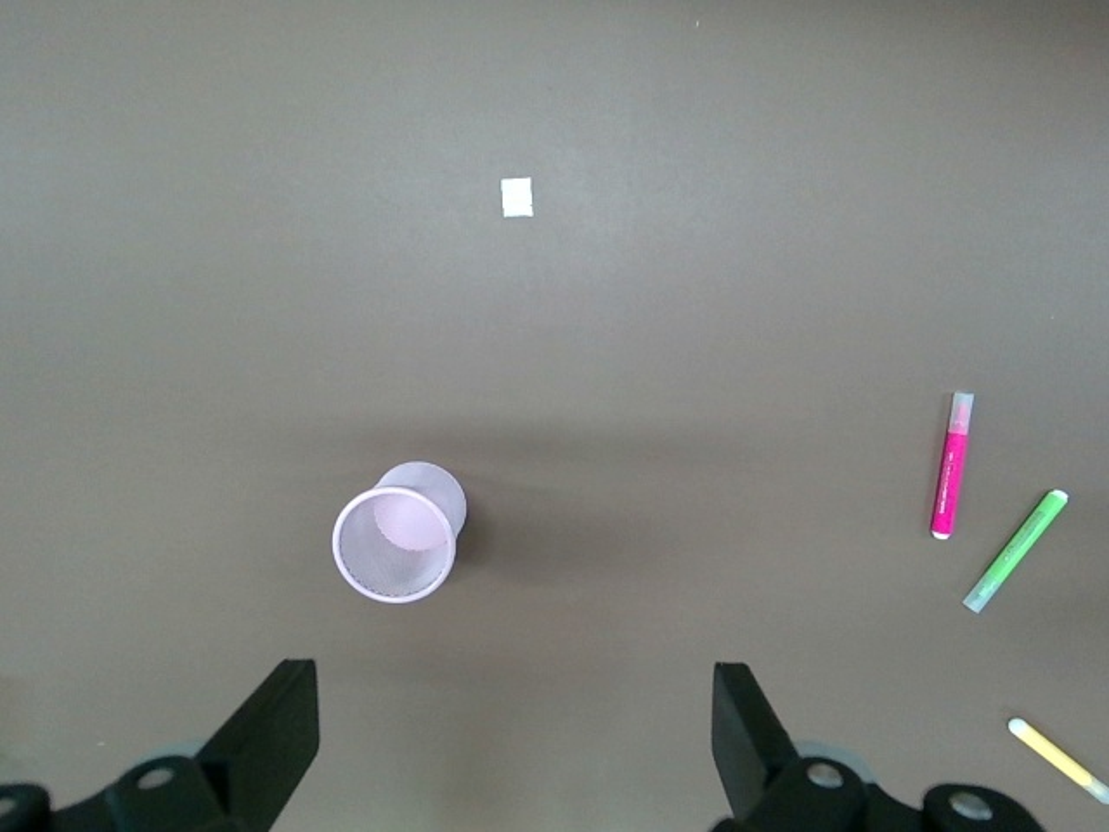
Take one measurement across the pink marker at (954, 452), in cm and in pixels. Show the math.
Actual size ~ 13.1 cm
Opposite edges: (940, 538), (964, 393)
Size in the image = sqrt((964 - 940)**2 + (538 - 393)**2) = 147 px
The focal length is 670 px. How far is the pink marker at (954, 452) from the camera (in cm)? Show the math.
Distance from the camera = focal length * actual size / size in the image = 670 * 13.1 / 147 = 59.7 cm
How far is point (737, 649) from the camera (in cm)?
62.5
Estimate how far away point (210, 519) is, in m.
0.59
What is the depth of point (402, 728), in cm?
63.6
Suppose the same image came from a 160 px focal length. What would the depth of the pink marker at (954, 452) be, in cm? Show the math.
Distance from the camera = focal length * actual size / size in the image = 160 * 13.1 / 147 = 14.3 cm
